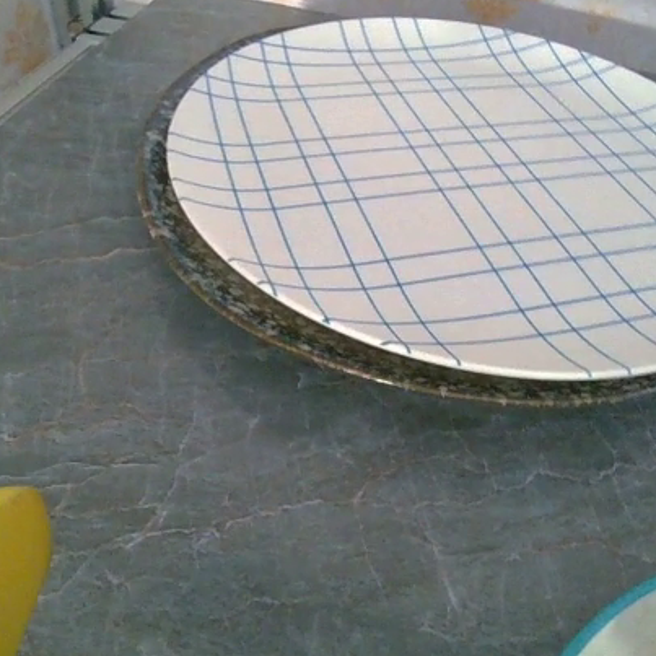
(1) remaining end effector advance to the speckled grey-brown round plate at (254, 310)?
Solution: about 11.2cm
(2) Could you tell me how far to the left or right the speckled grey-brown round plate at (254, 310) is from the fingers?
Solution: 3.1cm left
